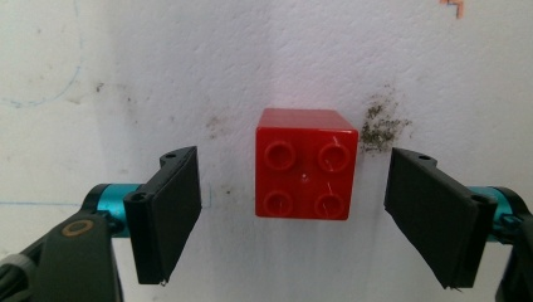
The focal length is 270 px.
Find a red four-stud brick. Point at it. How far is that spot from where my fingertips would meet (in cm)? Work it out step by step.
Where the fingertips would meet: at (289, 169), depth ≈ 11.4 cm
Red four-stud brick: at (306, 164), depth ≈ 8.9 cm
Forward = object depth − fingertip depth = 8.9 − 11.4 = -2.5 cm
Right of the fingertips ≈ 0.3 cm
Down from the fingertips ≈ -0.3 cm
Distance = √(forward² + right² + down²) = √((-2.5)² + 0.3² + (-0.3)²) = 2.5 cm
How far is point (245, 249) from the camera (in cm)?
14.1
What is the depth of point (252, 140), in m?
0.12
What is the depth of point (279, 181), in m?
0.09
